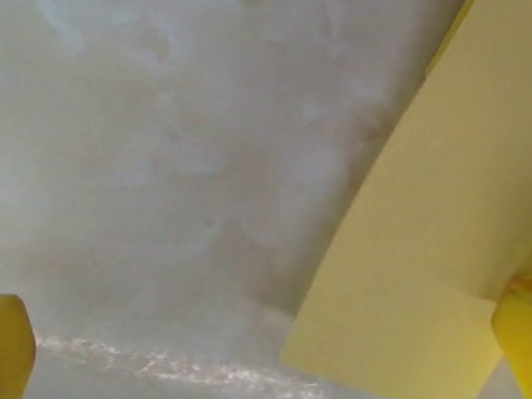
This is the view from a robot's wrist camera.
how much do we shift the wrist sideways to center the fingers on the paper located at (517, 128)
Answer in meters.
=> Right by 0.068 meters
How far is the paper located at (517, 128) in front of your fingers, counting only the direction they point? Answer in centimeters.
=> 11.0 centimeters
